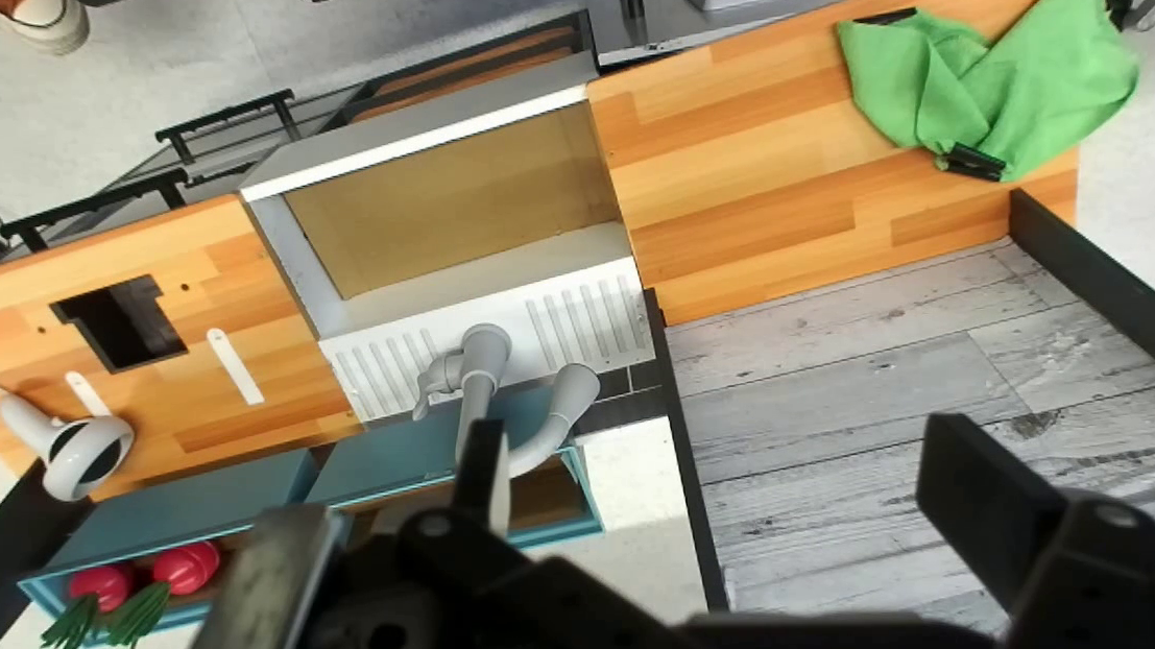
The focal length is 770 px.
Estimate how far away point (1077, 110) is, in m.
0.648
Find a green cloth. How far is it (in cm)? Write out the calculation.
Pixel: (1017, 96)
Opposite edges: (863, 112), (1138, 65)
Span in pixels = √((1138 − 863)² + (112 − 65)²) = 279 px
Physical span ≈ 22.5 cm
Depth = focal length × physical span ÷ span in pixels = 770 × 22.5 ÷ 279 = 62.1 cm
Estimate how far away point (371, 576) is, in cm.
11.1
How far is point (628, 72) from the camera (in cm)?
64.5
